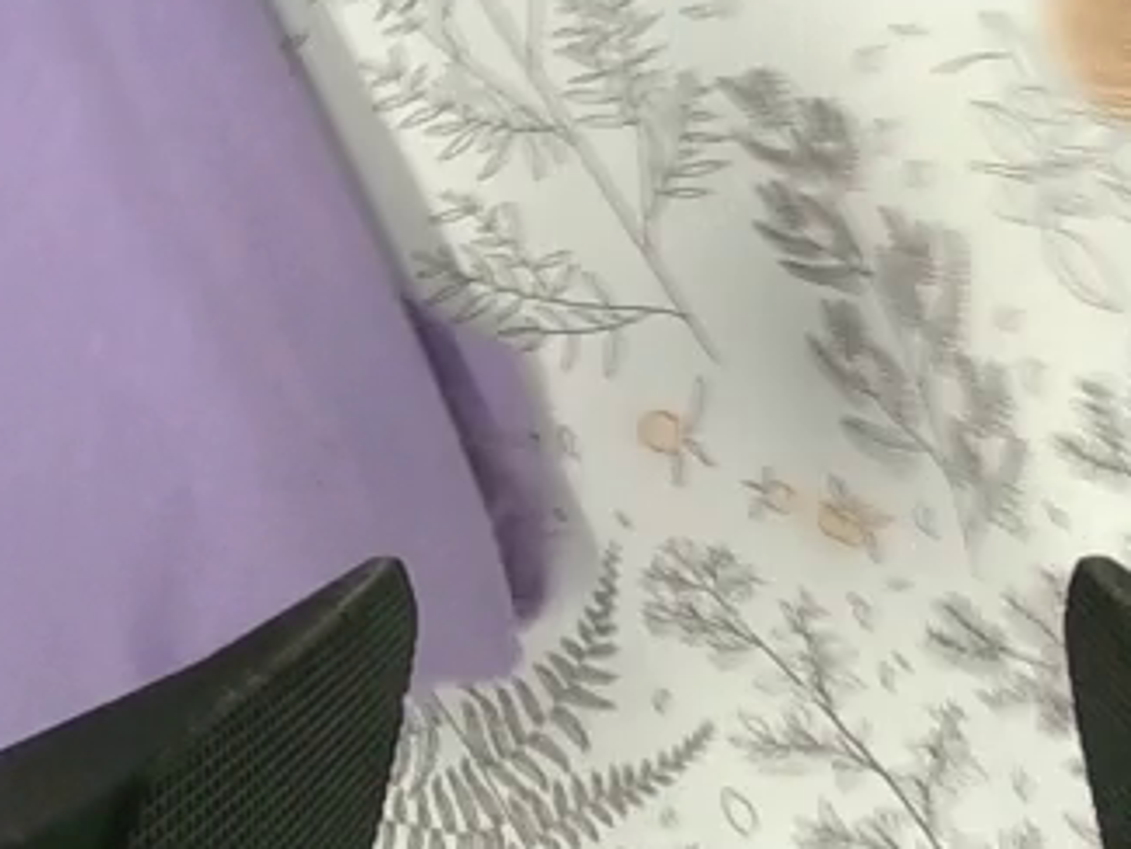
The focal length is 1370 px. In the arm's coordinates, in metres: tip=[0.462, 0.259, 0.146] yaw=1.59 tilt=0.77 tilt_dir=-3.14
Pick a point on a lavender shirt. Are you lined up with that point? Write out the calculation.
Lavender shirt: pixel (33, 370)
Going straight down, the gripper lands at: (737, 440)
Error right in the picture ~ -0.139 m
Error up in the picture ~ 0.016 m
Picture right, in the arm's axes = (cos(yaw), sin(yaw)) = (cos(1.59), sin(1.59)) = (-0.019, 1.000)
Picture up, in the arm's axes = (-sin(yaw), cos(yaw)) = (-1.000, -0.019)
Move = error right * picture right + error up * picture up = -0.139 * (-0.019, 1.000) + 0.016 * (-1.000, -0.019) = (-0.013, -0.139) m
Target = tip + move = (0.462, 0.259) + (-0.013, -0.139) = (0.449, 0.120) m
Length of the move = sqrt((-0.013)**2 + (-0.139)**2) = 0.140 m
Lined up (within 0.02 m)? 0.140 >= 0.02, so no
